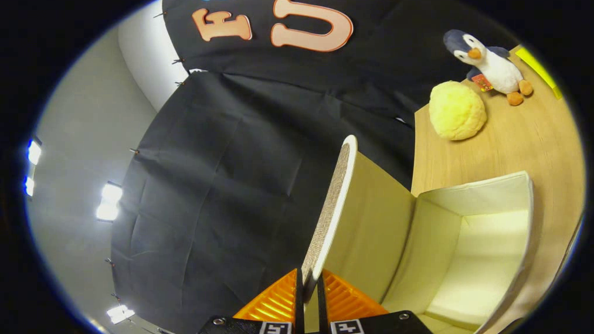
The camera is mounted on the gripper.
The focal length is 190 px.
The point at column 387, row 104 — depth? Reply in plain English. Close to 965 mm.
Report the depth value at the point at column 390, row 128. Reply in plain English. The camera is 1037 mm from the point at column 390, row 128.
Determine whether the point at column 346, row 103 is positioned at a distance of less than 2000 mm from the camera. Return a boolean. True
Find the depth of the point at column 324, row 77. Reply in plain English. It's roughly 974 mm from the lens.
Could you estimate how far the point at column 231, row 222 is from the camera? Reply in plain English. The camera is 882 mm from the point at column 231, row 222.
Camera-to-point at column 167, row 297 range? Reply in plain English. Roughly 669 mm.
